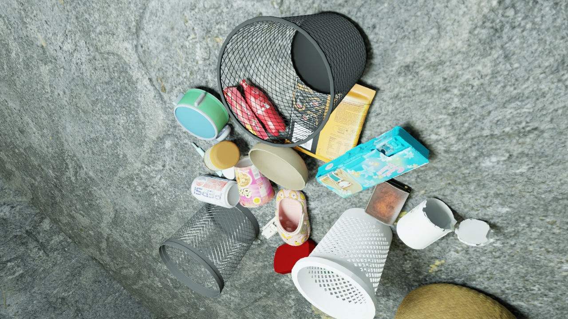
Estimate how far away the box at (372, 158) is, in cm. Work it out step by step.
Edge pixels: (326, 187), (418, 141)
Actual size across the line of sight ≈ 20.6 cm
Size in pixels = sqrt((418 - 326)^2 + (187 - 141)^2) = 103 px
Focal length ≈ 410 px
Depth = focal length * actual size / size in pixels = 410 * 20.6 / 103 = 82.0 cm
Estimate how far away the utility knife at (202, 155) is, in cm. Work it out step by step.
Edge pixels: (191, 142), (221, 176)
Actual size across the line of sight ≈ 12.9 cm
Size in pixels = sqrt((221 - 191)^2 + (176 - 142)^2) = 45 px
Depth = focal length * actual size / size in pixels = 410 * 12.9 / 45 = 117.5 cm
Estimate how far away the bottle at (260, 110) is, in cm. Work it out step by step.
Edge pixels: (242, 79), (280, 131)
Actual size across the line of sight ≈ 14.0 cm
Size in pixels = sqrt((280 - 242)^2 + (131 - 79)^2) = 64 px
Depth = focal length * actual size / size in pixels = 410 * 14.0 / 64 = 89.7 cm
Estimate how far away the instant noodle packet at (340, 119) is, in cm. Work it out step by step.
Edge pixels: (375, 91), (311, 156)
Actual size across the line of sight ≈ 18.6 cm
Size in pixels = sqrt((375 - 311)^2 + (156 - 91)^2) = 91 px
Depth = focal length * actual size / size in pixels = 410 * 18.6 / 91 = 83.8 cm
